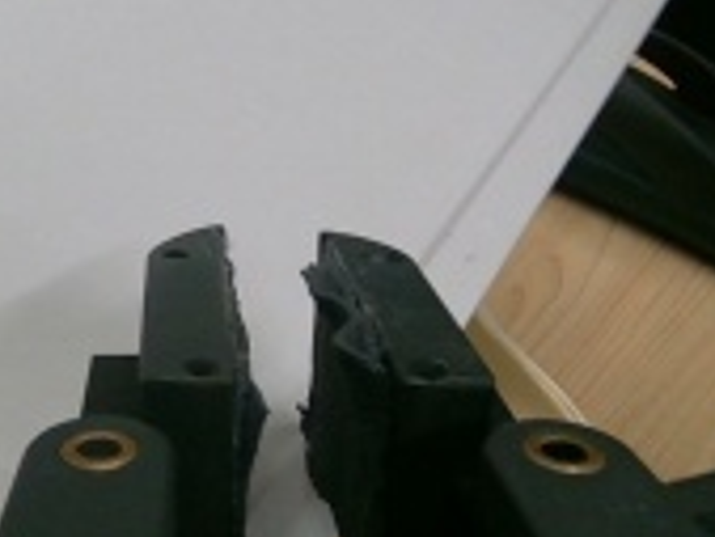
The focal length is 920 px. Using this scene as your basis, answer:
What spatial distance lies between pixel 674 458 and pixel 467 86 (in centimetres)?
24.5

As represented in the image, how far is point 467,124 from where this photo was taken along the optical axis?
0.585ft

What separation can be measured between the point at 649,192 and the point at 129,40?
34.4 cm

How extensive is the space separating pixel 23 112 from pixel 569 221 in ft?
1.157

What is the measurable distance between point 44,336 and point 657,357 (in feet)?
1.157

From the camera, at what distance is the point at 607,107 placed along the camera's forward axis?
45.0 centimetres

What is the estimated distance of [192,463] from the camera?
0.076 metres

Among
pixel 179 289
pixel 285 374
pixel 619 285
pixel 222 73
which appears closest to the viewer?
pixel 179 289

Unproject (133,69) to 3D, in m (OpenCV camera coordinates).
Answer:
(-0.040, -0.035, 0.159)

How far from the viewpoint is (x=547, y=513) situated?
70 mm

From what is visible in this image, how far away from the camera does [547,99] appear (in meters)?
0.190

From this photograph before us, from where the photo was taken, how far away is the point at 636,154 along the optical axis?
0.454 m

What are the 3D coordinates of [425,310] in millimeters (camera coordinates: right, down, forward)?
(6, 4, 92)

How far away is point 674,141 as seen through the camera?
44.9 cm

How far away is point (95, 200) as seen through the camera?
0.131 metres

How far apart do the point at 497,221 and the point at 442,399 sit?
0.084 meters

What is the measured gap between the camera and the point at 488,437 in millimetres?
80

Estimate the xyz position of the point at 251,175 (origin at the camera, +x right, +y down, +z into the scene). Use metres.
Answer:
(-0.018, -0.015, 0.150)

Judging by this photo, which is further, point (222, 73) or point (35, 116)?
point (222, 73)

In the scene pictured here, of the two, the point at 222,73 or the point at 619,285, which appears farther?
the point at 619,285

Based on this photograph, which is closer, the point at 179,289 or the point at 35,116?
the point at 179,289

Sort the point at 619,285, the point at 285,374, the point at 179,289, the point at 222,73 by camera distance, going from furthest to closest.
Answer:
1. the point at 619,285
2. the point at 222,73
3. the point at 285,374
4. the point at 179,289

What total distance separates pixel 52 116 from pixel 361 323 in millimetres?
77
